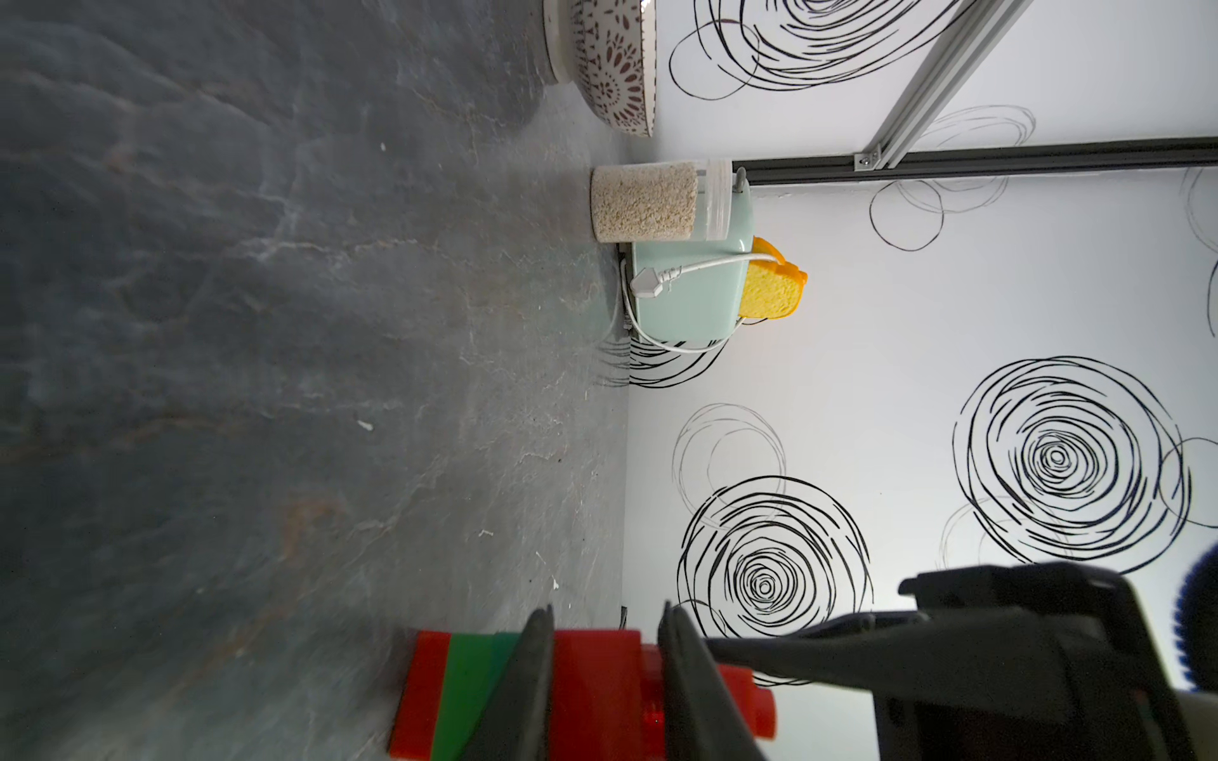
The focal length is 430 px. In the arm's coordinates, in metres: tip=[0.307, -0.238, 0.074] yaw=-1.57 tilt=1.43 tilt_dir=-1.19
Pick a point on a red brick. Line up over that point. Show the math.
Red brick: pixel (595, 686)
Going straight down, the gripper lands at: (605, 625)
Offset right in the image ≈ -0.009 m
Offset up in the image ≈ -0.007 m
Image right, in the arm's axes = (cos(yaw), sin(yaw)) = (cos(-1.57), sin(-1.57)) = (0.001, -1.000)
Image up, in the arm's axes = (-sin(yaw), cos(yaw)) = (1.000, 0.001)
Move = offset right × image right + offset up × image up = -0.009 × (0.001, -1.000) + (-0.007) × (1.000, 0.001) = (-0.007, 0.009) m
Goal = tip + move = (0.307, -0.238) + (-0.007, 0.009) = (0.300, -0.229) m
Distance to move = √((-0.007)² + 0.009²) = 0.011 m
Lined up before the move (within 0.02 m)? 0.011 < 0.02, so yes
